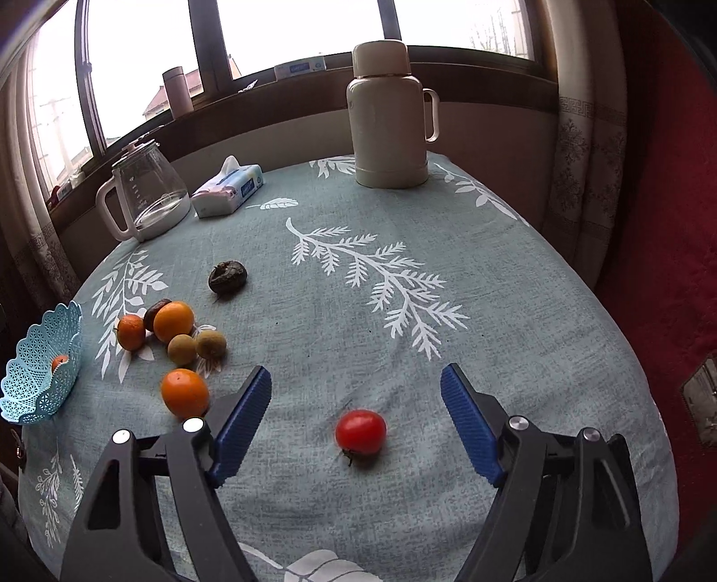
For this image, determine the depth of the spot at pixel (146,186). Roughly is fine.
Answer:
41cm
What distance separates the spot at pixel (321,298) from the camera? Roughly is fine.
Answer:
25cm
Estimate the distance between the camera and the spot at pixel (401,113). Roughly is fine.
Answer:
34cm
